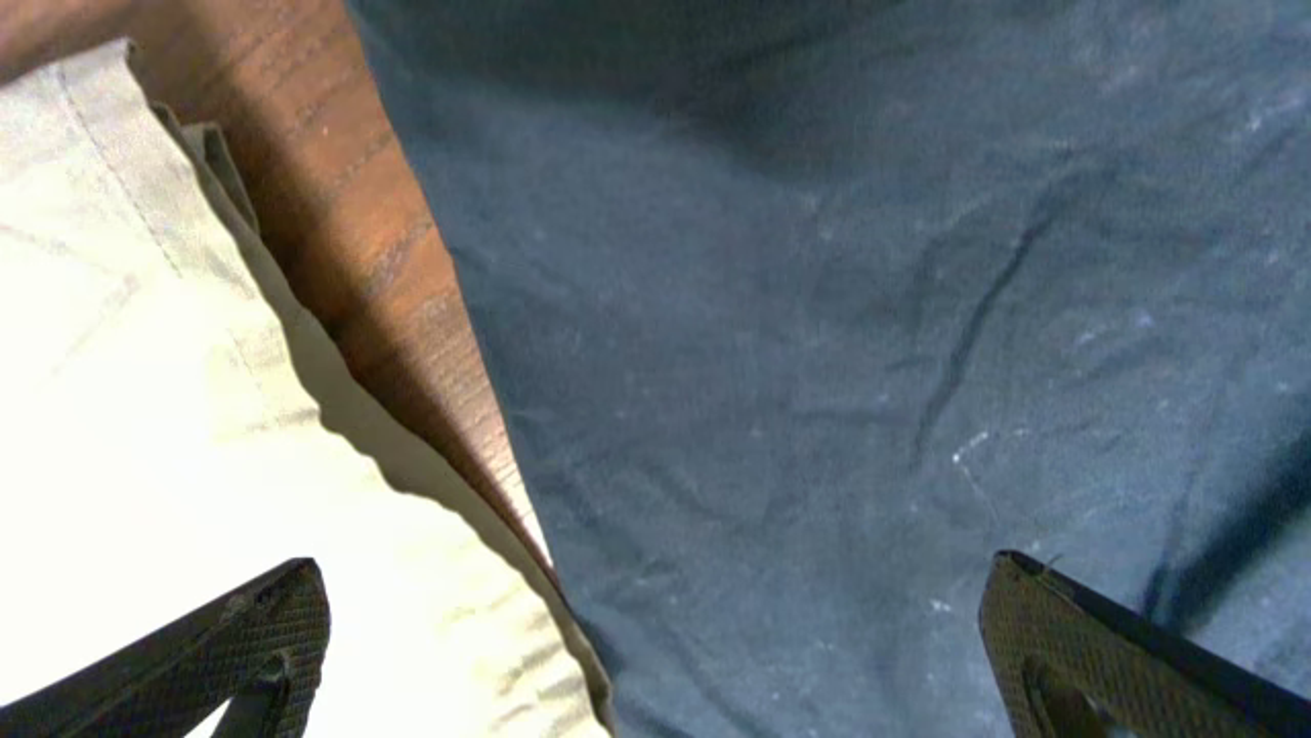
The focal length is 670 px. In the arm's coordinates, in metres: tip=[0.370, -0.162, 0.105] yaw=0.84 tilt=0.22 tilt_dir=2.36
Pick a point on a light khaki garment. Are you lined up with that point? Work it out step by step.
Light khaki garment: at (189, 474)
Going straight down, the gripper lands at: (647, 404)
Gap right in the picture ≈ -0.149 m
Gap up in the picture ≈ -0.026 m
Picture right, in the arm's axes = (cos(yaw), sin(yaw)) = (cos(0.84), sin(0.84)) = (0.667, 0.745)
Picture up, in the arm's axes = (-sin(yaw), cos(yaw)) = (-0.745, 0.667)
Move = gap right × picture right + gap up × picture up = -0.149 × (0.667, 0.745) + (-0.026) × (-0.745, 0.667) = (-0.080, -0.128) m
Target = tip + move = (0.370, -0.162) + (-0.080, -0.128) = (0.290, -0.290) m
Distance to move = √((-0.080)² + (-0.128)²) = 0.151 m
Lined up (within 0.02 m)? 0.151 ≥ 0.02, so no
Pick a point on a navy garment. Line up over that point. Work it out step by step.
Navy garment: at (881, 244)
Going straight down, the gripper lands at: (647, 404)
Gap right in the picture ≈ 0.060 m
Gap up in the picture ≈ 0.048 m
Picture right, in the arm's axes = (cos(yaw), sin(yaw)) = (cos(0.84), sin(0.84)) = (0.667, 0.745)
Picture up, in the arm's axes = (-sin(yaw), cos(yaw)) = (-0.745, 0.667)
Move = gap right × picture right + gap up × picture up = 0.060 × (0.667, 0.745) + 0.048 × (-0.745, 0.667) = (0.004, 0.077) m
Target = tip + move = (0.370, -0.162) + (0.004, 0.077) = (0.374, -0.085) m
Distance to move = √(0.004² + 0.077²) = 0.077 m
Lined up to begin with (within 0.02 m)? 0.077 ≥ 0.02, so no
